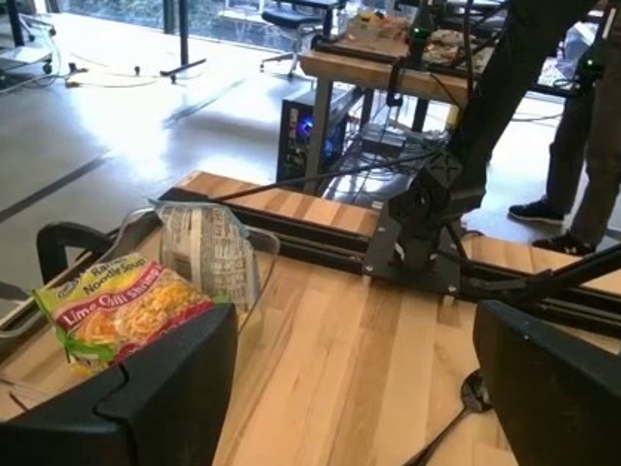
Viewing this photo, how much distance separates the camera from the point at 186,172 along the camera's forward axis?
2.827 m

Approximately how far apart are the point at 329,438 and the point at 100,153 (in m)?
2.895

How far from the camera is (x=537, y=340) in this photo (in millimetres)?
83

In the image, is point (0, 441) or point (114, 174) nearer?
point (0, 441)

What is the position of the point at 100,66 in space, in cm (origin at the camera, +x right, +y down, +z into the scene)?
(-190.8, -151.3, 439.3)

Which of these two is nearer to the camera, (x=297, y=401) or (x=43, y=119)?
(x=297, y=401)

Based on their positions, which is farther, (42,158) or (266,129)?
(266,129)

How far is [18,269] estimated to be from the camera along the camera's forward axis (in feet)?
6.330

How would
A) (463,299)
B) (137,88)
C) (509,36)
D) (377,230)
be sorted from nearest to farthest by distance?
(509,36), (463,299), (377,230), (137,88)

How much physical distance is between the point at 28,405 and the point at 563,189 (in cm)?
254.8

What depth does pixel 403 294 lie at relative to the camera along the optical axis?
2.027 feet

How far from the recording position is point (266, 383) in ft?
1.551

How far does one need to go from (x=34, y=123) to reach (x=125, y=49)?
1875 mm

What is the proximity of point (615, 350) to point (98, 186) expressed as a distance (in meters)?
2.545

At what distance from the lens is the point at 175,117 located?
358.9 centimetres

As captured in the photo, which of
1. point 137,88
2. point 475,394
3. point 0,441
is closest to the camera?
point 0,441

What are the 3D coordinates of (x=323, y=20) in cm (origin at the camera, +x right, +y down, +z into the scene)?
(12.7, -199.1, 451.2)

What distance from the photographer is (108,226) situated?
2.261 meters

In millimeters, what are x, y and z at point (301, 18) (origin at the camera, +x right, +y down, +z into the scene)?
(-84, -2077, 4679)

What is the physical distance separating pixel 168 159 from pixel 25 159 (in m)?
0.785

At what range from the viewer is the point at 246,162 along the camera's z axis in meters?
3.035

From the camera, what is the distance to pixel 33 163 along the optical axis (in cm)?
272.9

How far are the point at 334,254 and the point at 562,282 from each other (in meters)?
0.289
